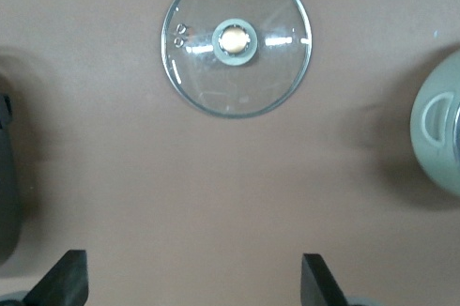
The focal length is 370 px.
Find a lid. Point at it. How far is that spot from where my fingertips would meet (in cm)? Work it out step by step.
Where the fingertips would meet: pixel (195, 273), depth ~ 16.4 cm
Lid: pixel (276, 82), depth ~ 59.6 cm
Ahead = object depth - fingertip depth = 59.6 - 16.4 = 43.2 cm
Right of the fingertips ~ 10.6 cm
Down from the fingertips ~ -15.1 cm
Straight-line distance = sqrt(ahead**2 + right**2 + down**2) = sqrt(43.2**2 + 10.6**2 + (-15.1)**2) = 47.0 cm
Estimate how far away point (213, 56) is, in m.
0.594
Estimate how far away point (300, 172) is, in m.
0.614
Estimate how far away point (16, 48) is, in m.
0.608
